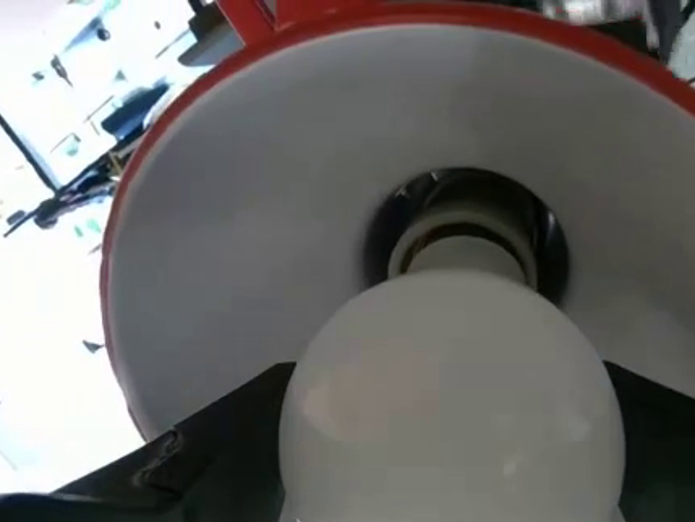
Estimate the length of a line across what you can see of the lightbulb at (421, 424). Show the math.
True span ~ 5.3 cm
Edges: (281, 424), (622, 424)
Span in pixels = 622 - 281 = 341 px
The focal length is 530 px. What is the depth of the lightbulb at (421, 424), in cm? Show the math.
Distance = focal length * true span / span in pixels = 530 * 5.3 / 341 = 8.2 cm
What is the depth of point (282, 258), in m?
0.121
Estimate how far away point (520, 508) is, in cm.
7.4
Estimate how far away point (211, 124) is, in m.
0.099
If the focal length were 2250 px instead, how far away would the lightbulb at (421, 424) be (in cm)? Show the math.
Distance = focal length * true span / span in pixels = 2250 * 5.3 / 341 = 35.0 cm
